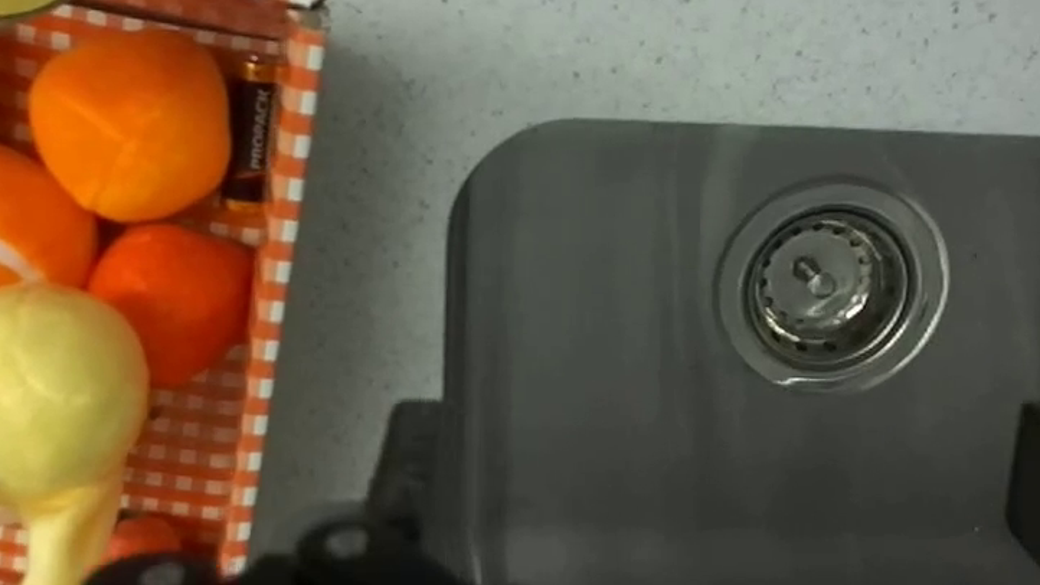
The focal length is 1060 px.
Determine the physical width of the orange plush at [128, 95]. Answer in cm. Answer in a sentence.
The physical width of the orange plush at [128, 95] comes out to 5.4 centimetres.
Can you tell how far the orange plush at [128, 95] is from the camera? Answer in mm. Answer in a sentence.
The distance between the lens and the orange plush at [128, 95] is 291 millimetres.
